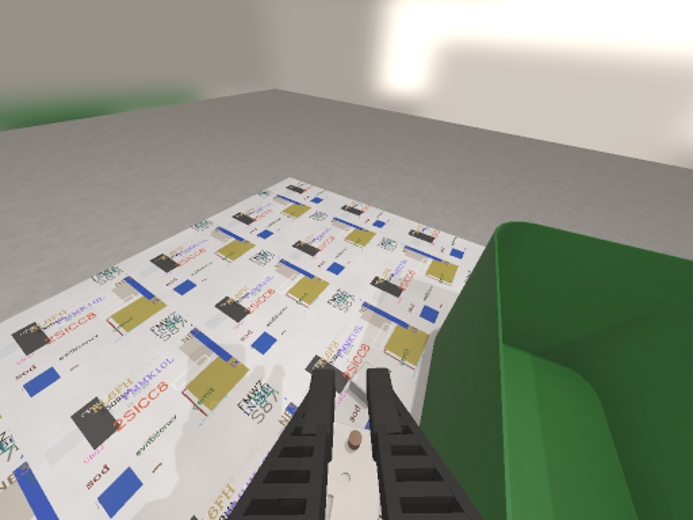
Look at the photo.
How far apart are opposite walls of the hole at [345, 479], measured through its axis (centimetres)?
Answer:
0.8
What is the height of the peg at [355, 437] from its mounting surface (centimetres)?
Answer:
1.6
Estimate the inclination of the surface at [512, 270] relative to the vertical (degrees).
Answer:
0
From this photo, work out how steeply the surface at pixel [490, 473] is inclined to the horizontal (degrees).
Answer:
90
